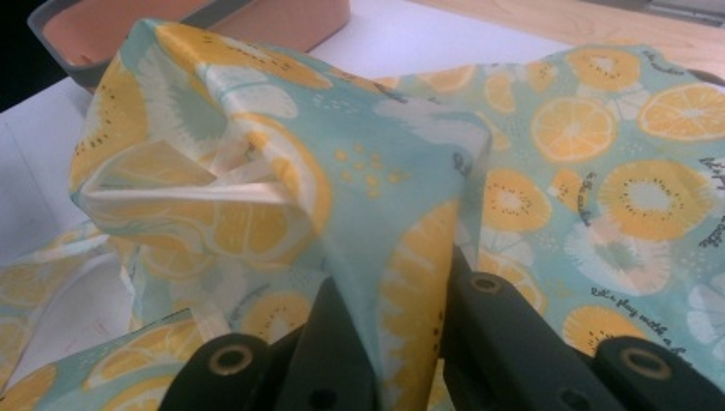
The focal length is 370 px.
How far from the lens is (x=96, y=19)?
389 mm

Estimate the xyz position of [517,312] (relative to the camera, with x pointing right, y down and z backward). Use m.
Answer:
(0.027, 0.019, -0.066)

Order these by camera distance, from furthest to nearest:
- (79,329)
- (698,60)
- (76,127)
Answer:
(76,127) → (698,60) → (79,329)

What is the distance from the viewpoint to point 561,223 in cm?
21.0

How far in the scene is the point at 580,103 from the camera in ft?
0.785

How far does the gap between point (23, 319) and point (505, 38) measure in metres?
0.424

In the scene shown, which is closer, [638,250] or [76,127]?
[638,250]

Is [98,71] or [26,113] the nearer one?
[98,71]

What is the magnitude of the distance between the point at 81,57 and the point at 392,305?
459 mm

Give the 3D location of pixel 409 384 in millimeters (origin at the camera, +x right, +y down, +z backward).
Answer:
(8, 32, -65)

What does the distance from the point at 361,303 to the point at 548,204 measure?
186mm

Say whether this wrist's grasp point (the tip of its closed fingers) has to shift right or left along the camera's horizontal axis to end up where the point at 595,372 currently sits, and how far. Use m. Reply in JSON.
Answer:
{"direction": "right", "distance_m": 0.028}

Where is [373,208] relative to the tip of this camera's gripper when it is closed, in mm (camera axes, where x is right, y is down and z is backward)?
(-6, -6, 36)

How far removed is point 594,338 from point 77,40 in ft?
1.684

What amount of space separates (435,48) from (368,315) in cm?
31.9

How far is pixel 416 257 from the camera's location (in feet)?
0.240

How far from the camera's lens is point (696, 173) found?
0.667 feet

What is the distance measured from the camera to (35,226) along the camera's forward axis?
30.5 centimetres

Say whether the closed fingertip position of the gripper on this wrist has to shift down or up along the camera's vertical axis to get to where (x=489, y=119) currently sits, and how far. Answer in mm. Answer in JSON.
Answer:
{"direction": "up", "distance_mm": 65}

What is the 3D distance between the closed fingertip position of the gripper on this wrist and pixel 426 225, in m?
0.036

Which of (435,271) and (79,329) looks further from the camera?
(79,329)

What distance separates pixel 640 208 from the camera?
20.4 centimetres

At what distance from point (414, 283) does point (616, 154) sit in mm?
211

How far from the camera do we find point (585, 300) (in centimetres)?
18.7

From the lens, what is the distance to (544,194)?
0.221 meters

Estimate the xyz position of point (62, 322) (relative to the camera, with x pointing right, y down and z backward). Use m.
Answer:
(-0.200, 0.079, -0.246)

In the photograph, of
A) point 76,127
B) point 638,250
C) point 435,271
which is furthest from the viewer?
point 76,127
